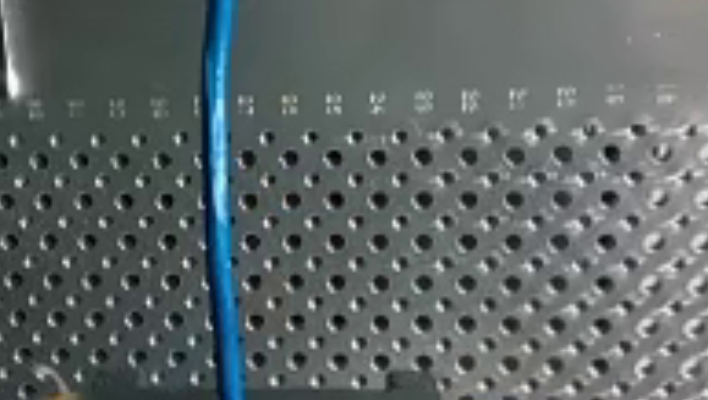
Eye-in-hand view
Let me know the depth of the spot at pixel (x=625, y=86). around 48.6 centimetres
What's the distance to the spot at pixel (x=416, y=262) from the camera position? around 51.2 centimetres
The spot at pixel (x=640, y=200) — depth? around 49.8 centimetres
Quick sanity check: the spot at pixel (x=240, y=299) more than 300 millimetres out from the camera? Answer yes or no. yes
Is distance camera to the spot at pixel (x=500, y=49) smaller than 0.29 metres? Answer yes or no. no
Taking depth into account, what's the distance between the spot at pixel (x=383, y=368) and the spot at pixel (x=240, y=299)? around 7.6 centimetres
